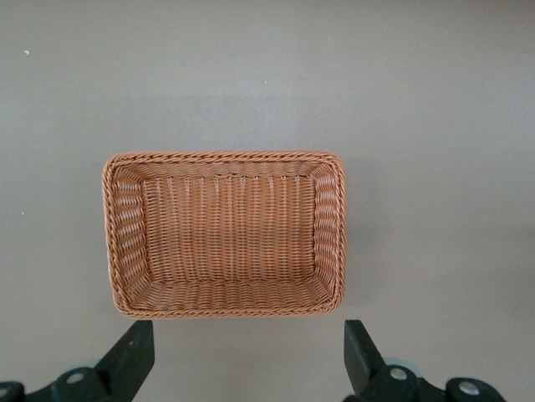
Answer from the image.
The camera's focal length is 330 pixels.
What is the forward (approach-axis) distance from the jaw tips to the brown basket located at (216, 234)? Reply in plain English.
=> The brown basket is 352 mm ahead.
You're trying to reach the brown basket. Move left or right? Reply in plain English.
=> It's left for the brown basket.
